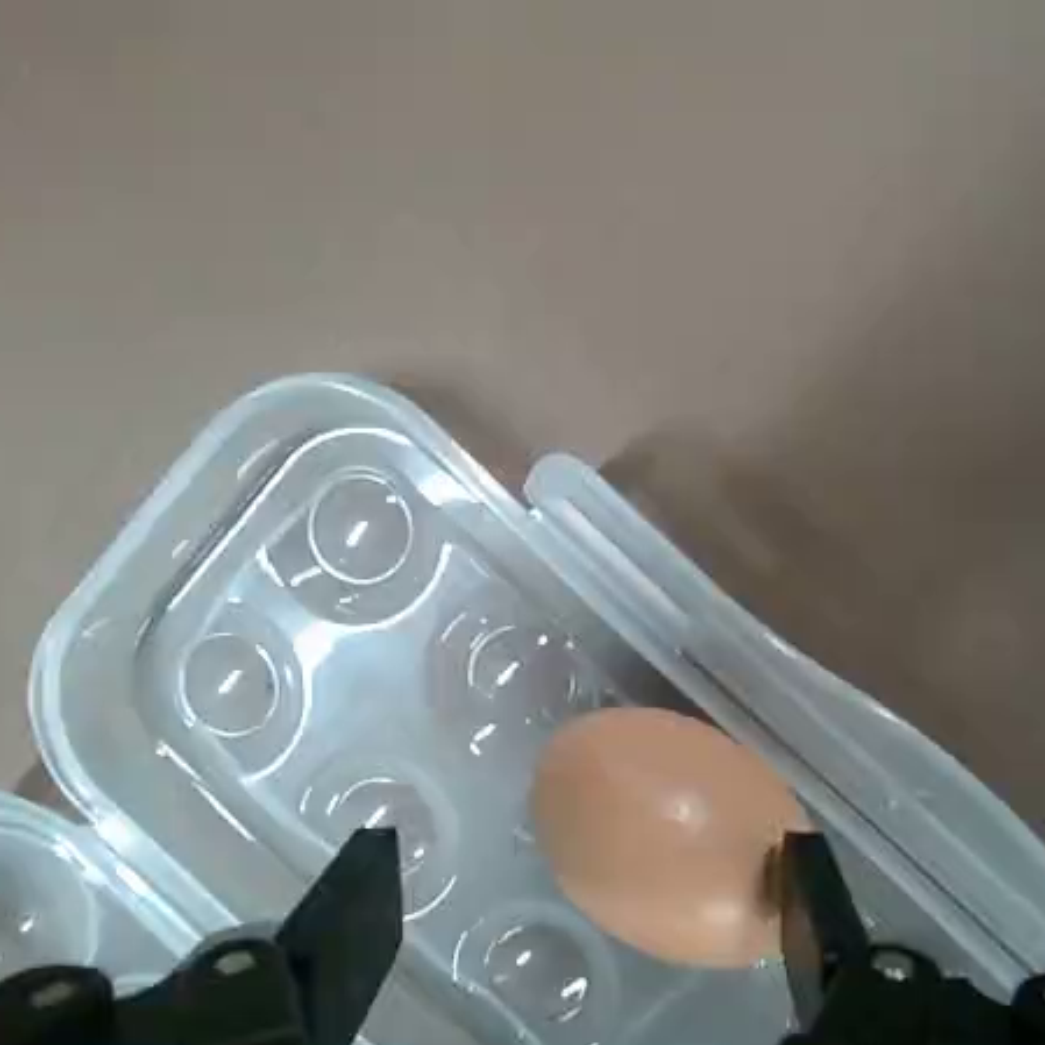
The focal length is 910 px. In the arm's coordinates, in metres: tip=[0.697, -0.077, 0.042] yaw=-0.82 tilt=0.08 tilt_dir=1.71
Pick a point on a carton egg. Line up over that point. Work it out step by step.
Carton egg: at (662, 836)
Going straight down, the gripper lands at: (599, 846)
Error right in the picture ≈ 0.011 m
Error up in the picture ≈ 0.002 m
Picture right, in the arm's axes = (cos(yaw), sin(yaw)) = (cos(-0.82), sin(-0.82)) = (0.682, -0.731)
Picture up, in the arm's axes = (-sin(yaw), cos(yaw)) = (0.731, 0.682)
Move = error right * picture right + error up * picture up = 0.011 * (0.682, -0.731) + 0.002 * (0.731, 0.682) = (0.009, -0.007) m
Target = tip + move = (0.697, -0.077) + (0.009, -0.007) = (0.706, -0.084) m
Length of the move = sqrt(0.009^2 + (-0.007)^2) = 0.011 m
Lined up before moving (within 0.02 m)? 0.011 < 0.02, so yes
